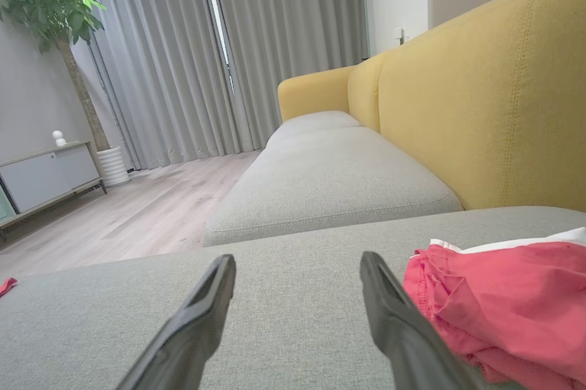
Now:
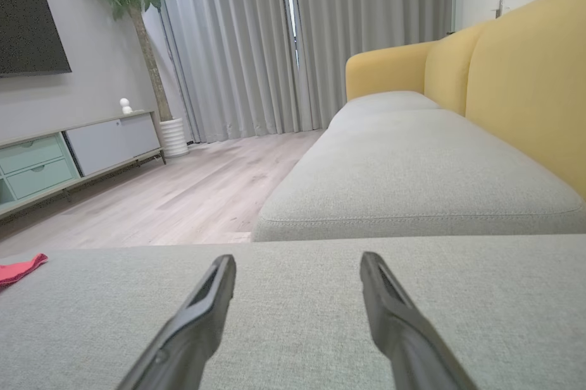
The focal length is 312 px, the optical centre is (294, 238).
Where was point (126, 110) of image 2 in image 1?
[60, 143]
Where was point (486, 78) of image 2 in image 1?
[390, 99]
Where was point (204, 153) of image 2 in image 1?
[146, 179]
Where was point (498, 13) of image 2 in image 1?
[401, 41]
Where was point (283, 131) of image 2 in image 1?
[225, 152]
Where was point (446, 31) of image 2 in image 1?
[363, 56]
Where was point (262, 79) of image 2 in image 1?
[200, 105]
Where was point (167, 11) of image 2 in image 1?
[97, 43]
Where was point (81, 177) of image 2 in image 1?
[17, 214]
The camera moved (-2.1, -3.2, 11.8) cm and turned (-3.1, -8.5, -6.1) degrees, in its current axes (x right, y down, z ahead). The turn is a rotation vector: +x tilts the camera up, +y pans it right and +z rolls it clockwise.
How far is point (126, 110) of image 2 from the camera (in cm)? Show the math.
Same point in image 1: (60, 143)
Lens distortion: small
Without the rotation = (60, 143) rotated by (3.1, 8.5, 6.1) degrees = (133, 113)
Parallax in x = 133 − 126 = 7 px, too small to triangulate
Depth ≈ 272.4 cm
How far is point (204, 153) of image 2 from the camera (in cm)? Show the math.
Same point in image 1: (146, 179)
Lens distortion: small
Without the rotation = (146, 179) rotated by (3.1, 8.5, 6.1) degrees = (205, 153)
Parallax in x = 205 − 204 = 1 px, too small to triangulate
Depth ≈ 317.5 cm
